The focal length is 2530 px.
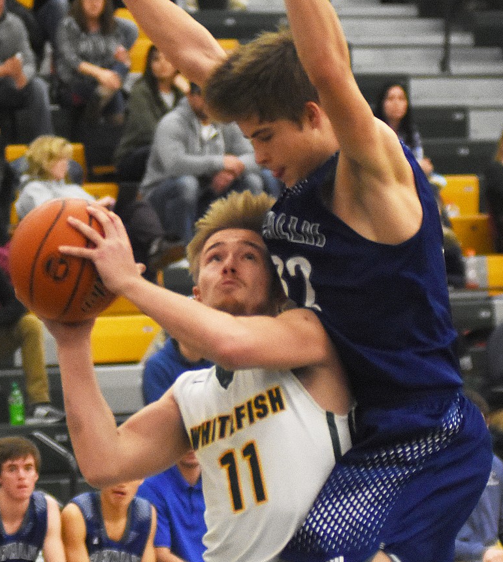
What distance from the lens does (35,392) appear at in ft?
40.2

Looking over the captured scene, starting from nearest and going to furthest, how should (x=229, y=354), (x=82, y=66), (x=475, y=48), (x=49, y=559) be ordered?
(x=229, y=354)
(x=49, y=559)
(x=82, y=66)
(x=475, y=48)

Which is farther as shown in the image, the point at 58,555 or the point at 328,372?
the point at 58,555

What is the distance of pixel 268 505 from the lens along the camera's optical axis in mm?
4466

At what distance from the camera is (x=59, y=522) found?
9773 mm

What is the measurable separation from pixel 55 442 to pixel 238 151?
3.46 metres

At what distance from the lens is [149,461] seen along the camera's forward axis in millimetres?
4761

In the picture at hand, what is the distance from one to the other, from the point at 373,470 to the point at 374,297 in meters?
0.30

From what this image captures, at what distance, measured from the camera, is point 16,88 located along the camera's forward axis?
15.5 meters

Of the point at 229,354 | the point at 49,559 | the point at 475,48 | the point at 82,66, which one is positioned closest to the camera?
the point at 229,354

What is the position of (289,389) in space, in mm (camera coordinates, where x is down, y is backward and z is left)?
(194, -4539, -68)

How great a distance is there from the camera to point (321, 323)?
4.45 m

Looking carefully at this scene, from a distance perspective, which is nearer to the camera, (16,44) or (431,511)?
(431,511)

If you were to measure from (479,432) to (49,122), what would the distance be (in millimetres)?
11295

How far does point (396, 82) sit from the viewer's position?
18344mm

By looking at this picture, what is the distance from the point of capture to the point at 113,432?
4.66 metres

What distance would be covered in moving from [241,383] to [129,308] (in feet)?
32.5

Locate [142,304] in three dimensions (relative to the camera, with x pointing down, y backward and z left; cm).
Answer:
(4, -420, 18)

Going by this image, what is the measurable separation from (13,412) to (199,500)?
6.73 ft

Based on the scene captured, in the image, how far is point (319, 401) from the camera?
4.53 meters

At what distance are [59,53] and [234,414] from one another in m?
11.6

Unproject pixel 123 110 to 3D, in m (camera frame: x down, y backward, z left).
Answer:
(-1.10, -16.29, 0.82)
